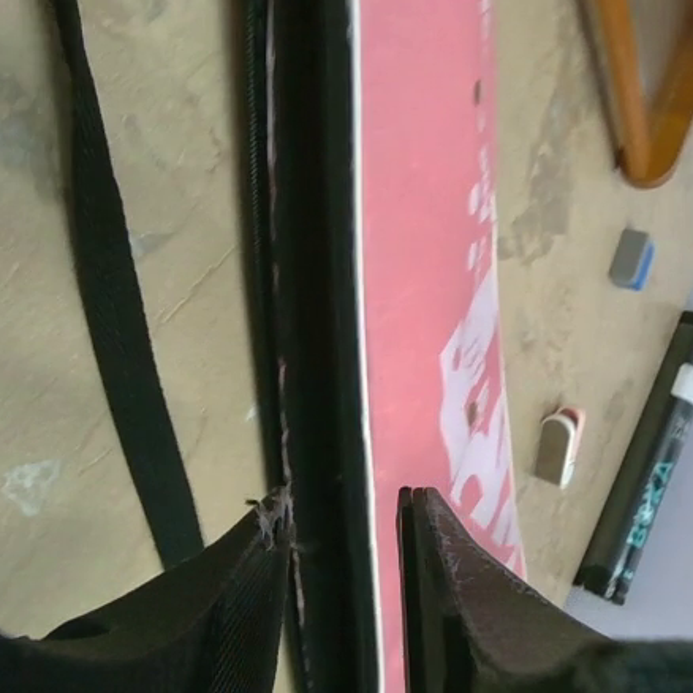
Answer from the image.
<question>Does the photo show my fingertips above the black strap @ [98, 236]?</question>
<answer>No.</answer>
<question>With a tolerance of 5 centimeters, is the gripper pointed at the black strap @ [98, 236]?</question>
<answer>No.</answer>
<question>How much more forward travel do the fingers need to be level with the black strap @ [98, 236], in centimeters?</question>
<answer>7.1</answer>
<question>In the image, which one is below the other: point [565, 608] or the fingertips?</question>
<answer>Point [565, 608].</answer>
